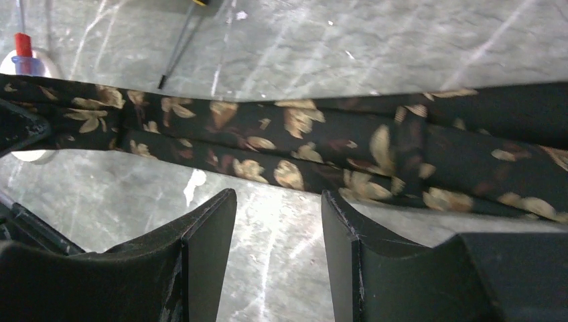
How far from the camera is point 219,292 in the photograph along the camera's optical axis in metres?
0.12

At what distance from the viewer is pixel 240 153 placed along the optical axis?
206 millimetres

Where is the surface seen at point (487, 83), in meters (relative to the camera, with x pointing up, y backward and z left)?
(0.040, -0.150, -0.103)

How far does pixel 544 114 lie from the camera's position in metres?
0.13

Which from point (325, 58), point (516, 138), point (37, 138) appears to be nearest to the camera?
point (516, 138)

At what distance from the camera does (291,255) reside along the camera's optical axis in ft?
0.66

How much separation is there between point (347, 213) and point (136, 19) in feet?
0.82

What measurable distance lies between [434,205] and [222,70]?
0.17 meters

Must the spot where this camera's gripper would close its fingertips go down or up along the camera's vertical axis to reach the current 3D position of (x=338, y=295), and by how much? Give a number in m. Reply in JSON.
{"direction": "down", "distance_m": 0.028}

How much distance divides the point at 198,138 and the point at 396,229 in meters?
0.15

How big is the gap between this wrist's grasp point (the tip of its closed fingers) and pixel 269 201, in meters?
0.06

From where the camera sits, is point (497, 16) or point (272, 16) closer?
point (497, 16)

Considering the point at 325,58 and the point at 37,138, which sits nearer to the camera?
the point at 325,58

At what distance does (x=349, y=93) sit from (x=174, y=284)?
0.14 m

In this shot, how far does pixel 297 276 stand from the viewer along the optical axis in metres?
0.20

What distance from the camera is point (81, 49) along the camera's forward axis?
0.28m

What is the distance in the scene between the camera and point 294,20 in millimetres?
191

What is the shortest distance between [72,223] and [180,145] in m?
0.18

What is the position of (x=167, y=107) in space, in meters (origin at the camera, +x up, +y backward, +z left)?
(0.040, -0.223, 0.093)

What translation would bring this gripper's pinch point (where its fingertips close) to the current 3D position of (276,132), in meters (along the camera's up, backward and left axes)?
(0.036, -0.040, 0.002)

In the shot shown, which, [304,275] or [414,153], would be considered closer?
[414,153]

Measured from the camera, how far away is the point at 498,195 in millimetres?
139

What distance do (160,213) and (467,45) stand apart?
9.97 inches

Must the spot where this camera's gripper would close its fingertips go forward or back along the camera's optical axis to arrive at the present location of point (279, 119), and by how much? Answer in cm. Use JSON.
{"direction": "forward", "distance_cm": 4.0}

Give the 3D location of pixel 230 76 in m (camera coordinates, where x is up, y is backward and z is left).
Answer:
(0.061, -0.213, 0.043)

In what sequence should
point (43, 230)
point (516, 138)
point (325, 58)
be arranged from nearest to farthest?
1. point (516, 138)
2. point (325, 58)
3. point (43, 230)

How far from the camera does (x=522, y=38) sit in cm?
14.3
